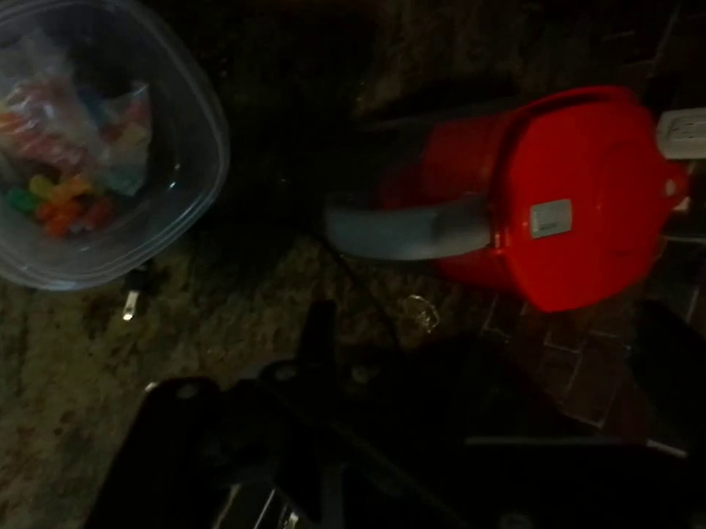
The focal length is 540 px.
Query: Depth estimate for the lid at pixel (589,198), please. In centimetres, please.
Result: Its depth is about 35.1 centimetres.
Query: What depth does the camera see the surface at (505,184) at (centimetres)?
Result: Roughly 32.4 centimetres.
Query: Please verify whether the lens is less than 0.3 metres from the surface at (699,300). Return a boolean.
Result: False
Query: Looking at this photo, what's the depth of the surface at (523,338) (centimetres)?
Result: 66.4 centimetres, roughly.
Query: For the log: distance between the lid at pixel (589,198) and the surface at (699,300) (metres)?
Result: My estimate is 0.285 metres.
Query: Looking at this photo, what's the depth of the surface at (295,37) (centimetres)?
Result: Its depth is about 50.7 centimetres.
